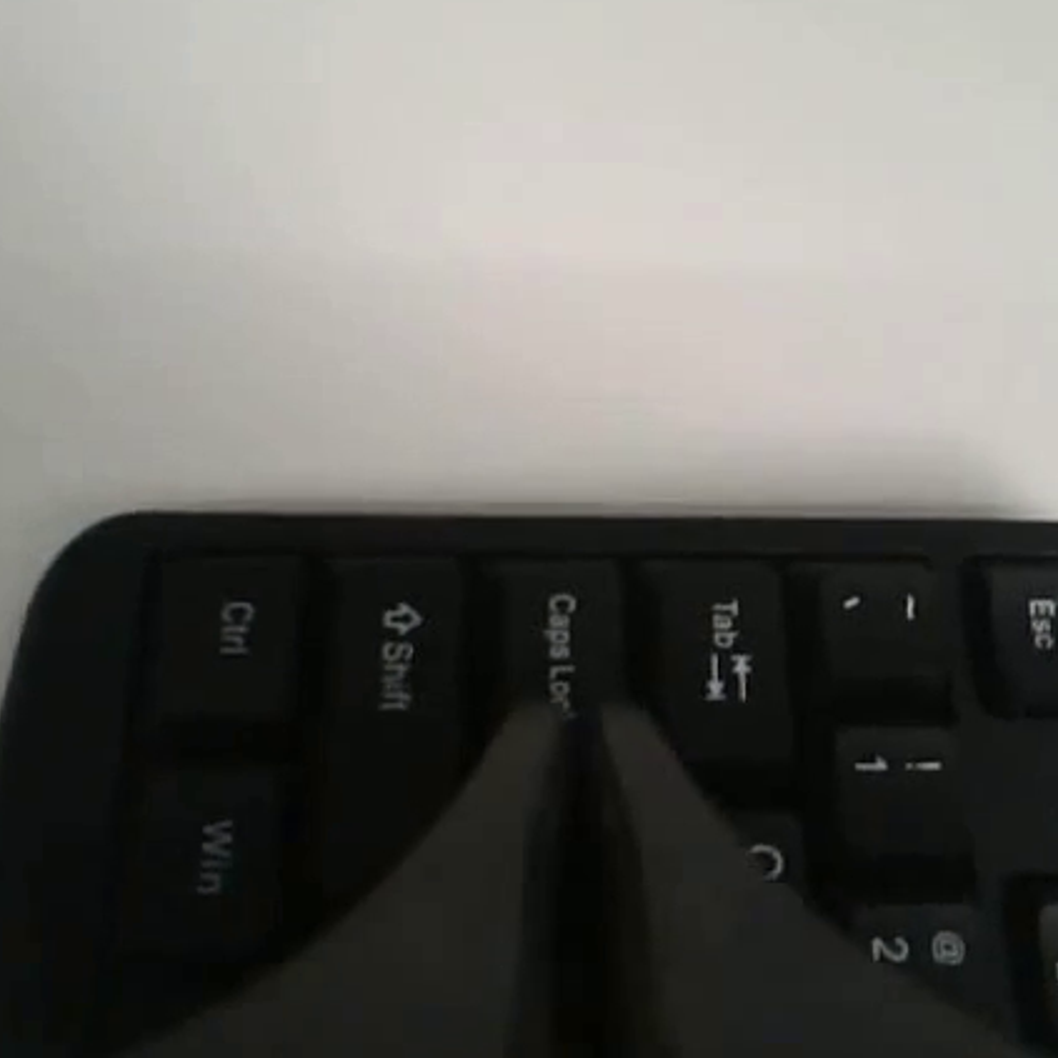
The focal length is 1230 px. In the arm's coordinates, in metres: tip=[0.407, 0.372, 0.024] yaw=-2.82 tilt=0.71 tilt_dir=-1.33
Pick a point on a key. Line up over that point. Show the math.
Key: at (721, 676)
Going straight down, the gripper lands at: (549, 879)
Error right in the image ≈ 0.018 m
Error up in the image ≈ 0.022 m
Image right, in the arm's axes = (cos(yaw), sin(yaw)) = (cos(-2.82), sin(-2.82)) = (-0.949, -0.316)
Image up, in the arm's axes = (-sin(yaw), cos(yaw)) = (0.316, -0.949)
Move = error right × image right + error up × image up = 0.018 × (-0.949, -0.316) + 0.022 × (0.316, -0.949) = (-0.010, -0.027) m
New position = tip + move = (0.407, 0.372) + (-0.010, -0.027) = (0.397, 0.345) m
Length of the move = √((-0.010)² + (-0.027)²) = 0.029 m
Lined up before moving (within 0.02 m)? 0.029 ≥ 0.02, so no
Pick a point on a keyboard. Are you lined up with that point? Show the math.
Keyboard: at (931, 714)
Going straight down, the gripper lands at: (549, 879)
Error right in the image ≈ 0.043 m
Error up in the image ≈ 0.018 m
Image right, in the arm's axes = (cos(yaw), sin(yaw)) = (cos(-2.82), sin(-2.82)) = (-0.949, -0.316)
Image up, in the arm's axes = (-sin(yaw), cos(yaw)) = (0.316, -0.949)
Move = error right × image right + error up × image up = 0.043 × (-0.949, -0.316) + 0.018 × (0.316, -0.949) = (-0.035, -0.031) m
New position = tip + move = (0.407, 0.372) + (-0.035, -0.031) = (0.372, 0.341) m
Length of the move = √((-0.035)² + (-0.031)²) = 0.047 m
Lined up (within 0.02 m)? 0.047 ≥ 0.02, so no
